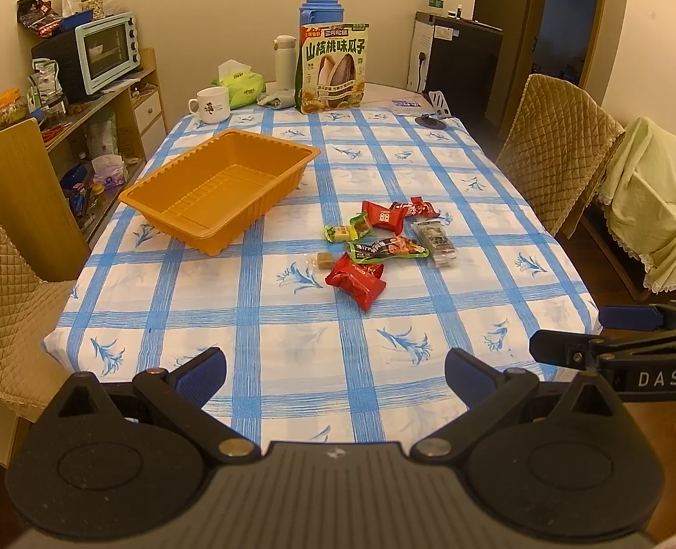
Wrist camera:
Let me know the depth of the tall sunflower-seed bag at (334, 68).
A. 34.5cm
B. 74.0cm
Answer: B.
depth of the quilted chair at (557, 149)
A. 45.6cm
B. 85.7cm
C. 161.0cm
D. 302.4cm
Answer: B.
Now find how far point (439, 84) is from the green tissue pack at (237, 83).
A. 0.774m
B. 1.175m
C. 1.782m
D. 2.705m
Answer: A.
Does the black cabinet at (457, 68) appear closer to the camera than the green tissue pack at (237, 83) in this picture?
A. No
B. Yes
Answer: A.
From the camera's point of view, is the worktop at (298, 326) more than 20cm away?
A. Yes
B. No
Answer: A.
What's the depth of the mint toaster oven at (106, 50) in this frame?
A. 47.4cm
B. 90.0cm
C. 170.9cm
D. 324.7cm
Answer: B.
